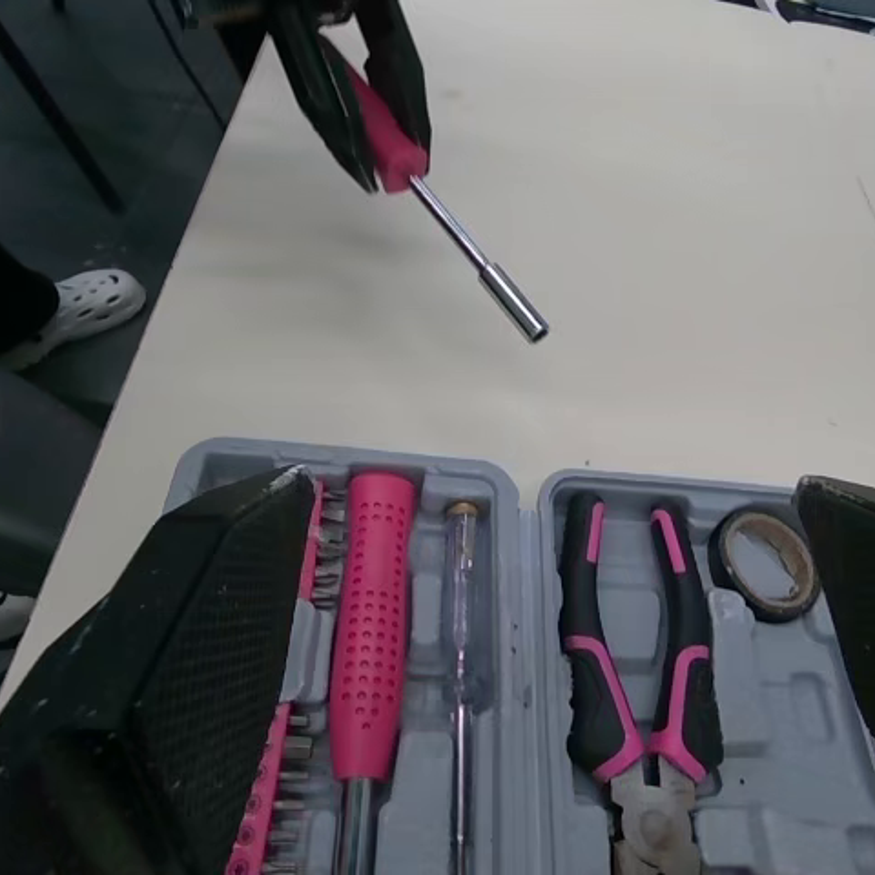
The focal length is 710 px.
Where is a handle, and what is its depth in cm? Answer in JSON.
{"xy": [684, 737], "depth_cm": 22.1}
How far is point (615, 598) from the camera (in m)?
0.257
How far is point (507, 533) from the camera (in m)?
0.251
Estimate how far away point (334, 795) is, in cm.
20.1
